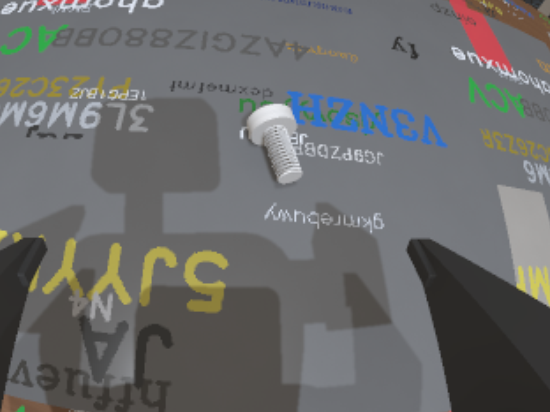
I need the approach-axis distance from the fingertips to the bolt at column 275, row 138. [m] 0.081 meters in the pointing direction.
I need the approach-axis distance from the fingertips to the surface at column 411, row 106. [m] 0.131 meters in the pointing direction.
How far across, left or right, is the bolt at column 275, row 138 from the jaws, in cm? Around 2.2 centimeters to the right.
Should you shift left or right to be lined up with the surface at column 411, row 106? From what I can see, right.
